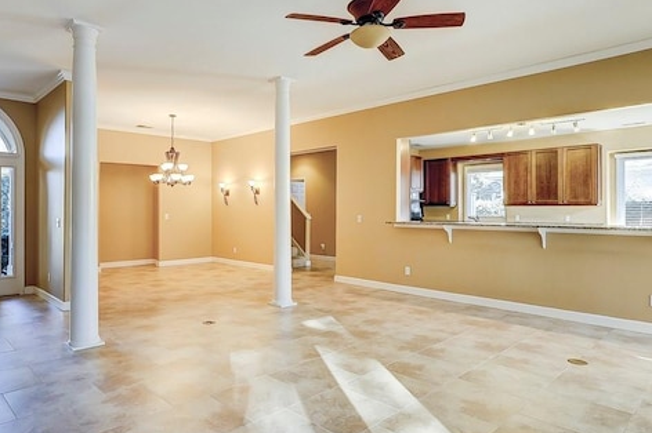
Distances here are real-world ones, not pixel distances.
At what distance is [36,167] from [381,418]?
21.8 ft

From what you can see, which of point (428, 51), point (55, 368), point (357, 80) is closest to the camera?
point (55, 368)

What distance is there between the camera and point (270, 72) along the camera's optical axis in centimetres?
575

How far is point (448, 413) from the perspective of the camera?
3045 mm

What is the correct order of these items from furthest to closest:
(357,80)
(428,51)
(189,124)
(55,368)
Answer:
(189,124) > (357,80) > (428,51) > (55,368)

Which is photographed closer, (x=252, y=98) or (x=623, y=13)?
(x=623, y=13)

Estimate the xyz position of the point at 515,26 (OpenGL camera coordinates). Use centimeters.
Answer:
(191, 192, -444)

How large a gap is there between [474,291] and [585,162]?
3.30 m

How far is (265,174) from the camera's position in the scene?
9.60 m

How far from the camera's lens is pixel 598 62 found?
5.21 meters

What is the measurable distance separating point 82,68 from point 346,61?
299 cm

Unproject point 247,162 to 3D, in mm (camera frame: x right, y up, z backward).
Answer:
(-1865, 1296, -10018)

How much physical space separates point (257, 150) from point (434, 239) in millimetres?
4804

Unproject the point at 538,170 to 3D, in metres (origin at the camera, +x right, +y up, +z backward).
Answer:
(3.89, 0.86, -8.16)

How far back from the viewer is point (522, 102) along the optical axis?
5.81 meters

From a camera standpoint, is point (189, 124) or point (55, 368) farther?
point (189, 124)

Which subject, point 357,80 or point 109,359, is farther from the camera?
point 357,80

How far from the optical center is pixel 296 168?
1173cm

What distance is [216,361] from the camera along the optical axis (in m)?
3.92

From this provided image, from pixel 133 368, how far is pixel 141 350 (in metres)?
0.49

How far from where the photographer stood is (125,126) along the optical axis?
9218 millimetres

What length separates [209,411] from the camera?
116 inches

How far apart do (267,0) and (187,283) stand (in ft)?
18.7
